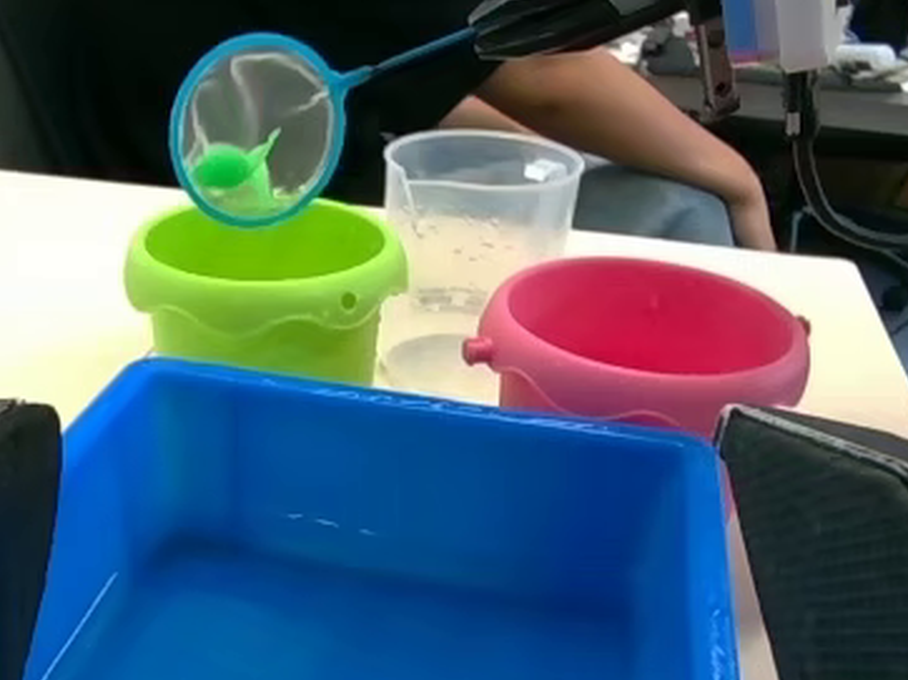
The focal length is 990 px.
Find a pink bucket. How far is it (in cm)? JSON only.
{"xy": [608, 337], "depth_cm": 39.6}
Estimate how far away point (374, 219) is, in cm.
39.6
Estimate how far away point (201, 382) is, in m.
0.320
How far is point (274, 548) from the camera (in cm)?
35.1
